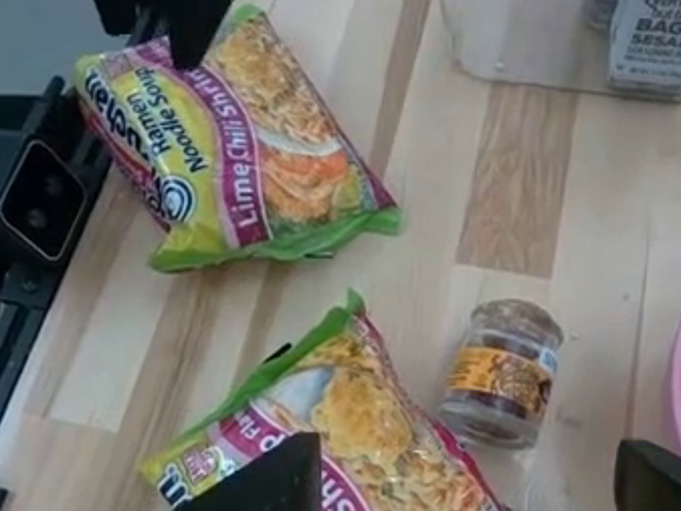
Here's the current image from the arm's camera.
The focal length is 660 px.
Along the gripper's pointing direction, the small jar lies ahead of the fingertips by 0.138 meters.
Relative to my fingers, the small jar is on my right.
